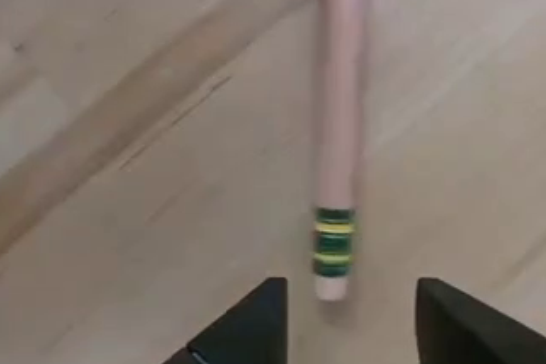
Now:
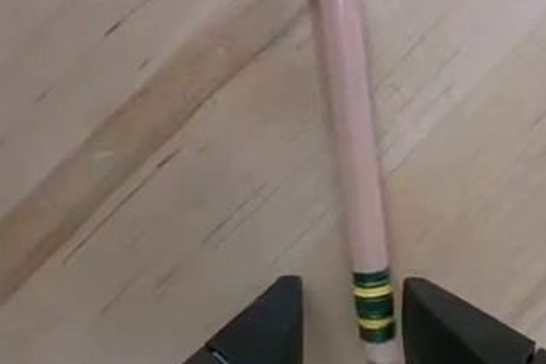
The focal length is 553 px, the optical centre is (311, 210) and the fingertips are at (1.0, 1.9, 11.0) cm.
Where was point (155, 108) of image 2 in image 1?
[215, 35]
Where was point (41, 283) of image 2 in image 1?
[100, 184]
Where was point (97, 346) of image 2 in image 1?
[144, 249]
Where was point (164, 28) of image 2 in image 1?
out of view
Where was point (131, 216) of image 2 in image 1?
[185, 132]
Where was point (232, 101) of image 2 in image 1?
[279, 40]
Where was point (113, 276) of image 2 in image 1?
[163, 186]
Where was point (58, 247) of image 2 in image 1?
[118, 152]
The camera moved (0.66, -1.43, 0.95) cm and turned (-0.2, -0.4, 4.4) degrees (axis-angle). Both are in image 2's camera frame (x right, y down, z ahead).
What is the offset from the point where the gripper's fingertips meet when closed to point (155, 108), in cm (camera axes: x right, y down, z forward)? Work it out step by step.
Same point in image 1: (215, 35)
Lens distortion: small
Corrected for the turn = (215, 35) rotated by (0.2, 0.4, -4.4) degrees = (206, 41)
Disparity in y = 41 - 108 = -67 px
Pixels from centre = 41 - 210 = -169 px
Depth = (focal length * move down - pixels from centre * move ahead) / disparity = (553 * (-1.43) - (-169) * 0.95) / (-67) = (-790.79 - (-160.55)) / (-67) = -630.24 / (-67) = 9.4 cm
Right of the camera = (x - centre x) * depth / focal length = (155 - 311) * 9.4 / 553 = -2.7 cm
Down from the camera = (y - centre y) * depth / focal length = (108 - 210) * 9.4 / 553 = -1.7 cm
From the fingertips = (right, down, depth) - fingertips = (-2.7, -1.7, 9.4) - (1.0, 1.9, 11.0) = (-3.7, -3.6, -1.6) cm
Between the fingers? no
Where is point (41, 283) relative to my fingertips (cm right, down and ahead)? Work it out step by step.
Same point in image 1: (100, 184)
Lens distortion: small
Corrected for the turn = (100, 184) rotated by (0.2, 0.4, -4.4) degrees = (103, 198)
Disparity in y = 198 - 283 = -85 px
Pixels from centre = 198 - 210 = -12 px
Depth = (focal length * move down - pixels from centre * move ahead) / disparity = (553 * (-1.43) - (-12) * 0.95) / (-85) = (-790.79 - (-11.4)) / (-85) = -779.39 / (-85) = 9.2 cm
Right of the camera = (x - centre x) * depth / focal length = (41 - 311) * 9.2 / 553 = -4.5 cm
Down from the camera = (y - centre y) * depth / focal length = (283 - 210) * 9.2 / 553 = 1.2 cm
From the fingertips = (right, down, depth) - fingertips = (-4.5, 1.2, 9.2) - (1.0, 1.9, 11.0) = (-5.5, -0.7, -1.8) cm
Between the fingers? no
